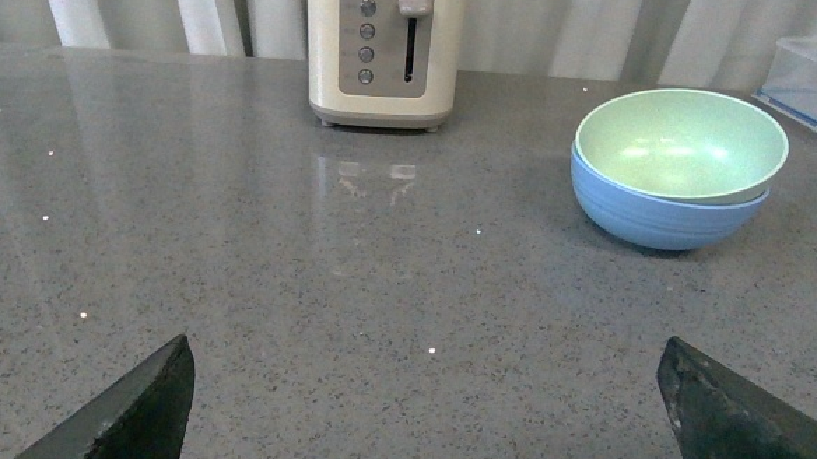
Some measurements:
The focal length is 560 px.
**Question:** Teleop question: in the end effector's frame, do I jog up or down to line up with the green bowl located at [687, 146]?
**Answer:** down

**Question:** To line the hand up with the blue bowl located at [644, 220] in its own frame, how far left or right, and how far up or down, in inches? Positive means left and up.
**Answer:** (-7.0, -4.3)

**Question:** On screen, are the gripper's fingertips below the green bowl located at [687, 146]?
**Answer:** yes

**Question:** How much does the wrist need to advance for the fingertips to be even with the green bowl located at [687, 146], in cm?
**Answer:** 33.6

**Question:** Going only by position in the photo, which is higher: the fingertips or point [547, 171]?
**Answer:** point [547, 171]

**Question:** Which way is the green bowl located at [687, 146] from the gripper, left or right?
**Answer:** right

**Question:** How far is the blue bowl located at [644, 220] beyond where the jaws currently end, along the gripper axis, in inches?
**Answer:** 10.0

